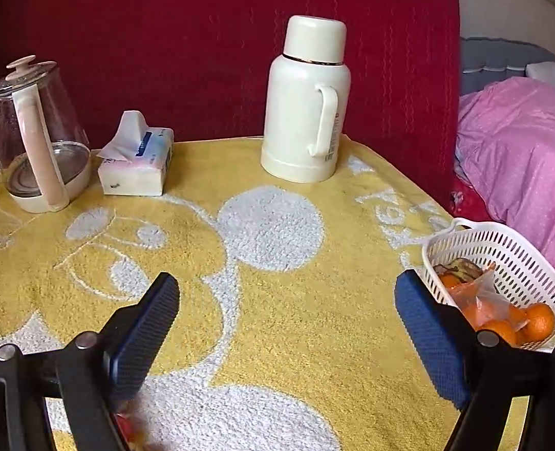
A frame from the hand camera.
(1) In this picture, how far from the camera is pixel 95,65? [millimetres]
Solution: Looks like 745 mm.
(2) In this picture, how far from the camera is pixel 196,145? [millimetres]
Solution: Looks like 522 mm.
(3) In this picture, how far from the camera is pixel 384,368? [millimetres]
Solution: Looks like 251 mm.
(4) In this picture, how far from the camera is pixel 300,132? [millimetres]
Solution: Looks like 428 mm.
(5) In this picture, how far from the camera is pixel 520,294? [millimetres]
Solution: Looks like 287 mm.
